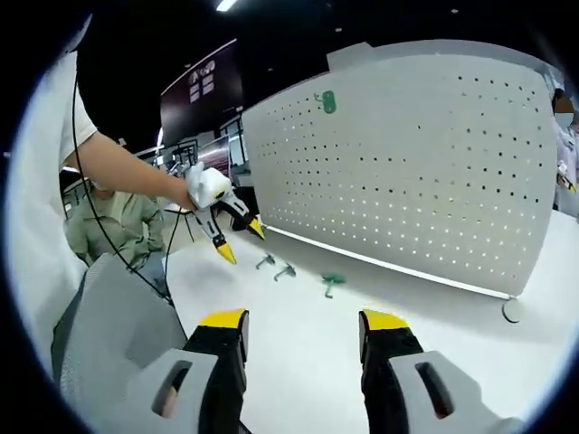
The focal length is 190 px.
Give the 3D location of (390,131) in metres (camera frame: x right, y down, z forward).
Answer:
(0.137, -0.139, 0.246)

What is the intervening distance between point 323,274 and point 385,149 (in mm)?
251

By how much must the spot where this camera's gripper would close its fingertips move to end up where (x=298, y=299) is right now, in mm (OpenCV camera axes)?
(-15, 76, 178)

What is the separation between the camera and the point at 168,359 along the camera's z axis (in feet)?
0.153

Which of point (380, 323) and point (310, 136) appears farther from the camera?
point (310, 136)

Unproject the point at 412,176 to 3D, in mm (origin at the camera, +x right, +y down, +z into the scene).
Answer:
(171, -69, 250)

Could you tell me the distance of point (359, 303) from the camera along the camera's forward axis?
27.4 cm

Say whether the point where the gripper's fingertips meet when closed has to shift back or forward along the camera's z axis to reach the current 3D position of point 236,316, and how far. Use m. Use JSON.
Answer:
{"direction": "back", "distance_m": 0.035}

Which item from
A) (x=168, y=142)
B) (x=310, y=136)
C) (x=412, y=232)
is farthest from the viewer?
(x=168, y=142)

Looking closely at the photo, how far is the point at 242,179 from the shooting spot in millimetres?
2872

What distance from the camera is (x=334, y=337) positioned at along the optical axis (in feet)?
0.732

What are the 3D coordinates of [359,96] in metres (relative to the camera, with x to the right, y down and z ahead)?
(0.096, -0.205, 0.252)

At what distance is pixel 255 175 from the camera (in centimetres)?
55.1

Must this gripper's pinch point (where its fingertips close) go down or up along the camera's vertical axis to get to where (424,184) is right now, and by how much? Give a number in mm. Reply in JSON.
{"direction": "up", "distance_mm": 111}

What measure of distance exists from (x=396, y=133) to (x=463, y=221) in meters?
0.169

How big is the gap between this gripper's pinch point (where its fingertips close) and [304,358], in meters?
0.138

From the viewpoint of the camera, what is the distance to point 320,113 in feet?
1.042

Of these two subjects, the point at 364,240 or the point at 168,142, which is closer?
the point at 364,240

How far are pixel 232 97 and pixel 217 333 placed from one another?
29.68 inches

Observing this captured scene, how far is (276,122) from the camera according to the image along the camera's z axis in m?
0.405

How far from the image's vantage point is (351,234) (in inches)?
14.94

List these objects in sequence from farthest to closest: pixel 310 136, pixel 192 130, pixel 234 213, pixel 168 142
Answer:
pixel 168 142, pixel 192 130, pixel 234 213, pixel 310 136

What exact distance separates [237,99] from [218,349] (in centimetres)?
74.3

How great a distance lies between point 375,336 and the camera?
7.6cm

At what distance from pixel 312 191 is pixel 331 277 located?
0.613 feet

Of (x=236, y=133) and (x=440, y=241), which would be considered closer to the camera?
(x=440, y=241)

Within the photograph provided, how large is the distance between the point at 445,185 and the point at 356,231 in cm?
19.4
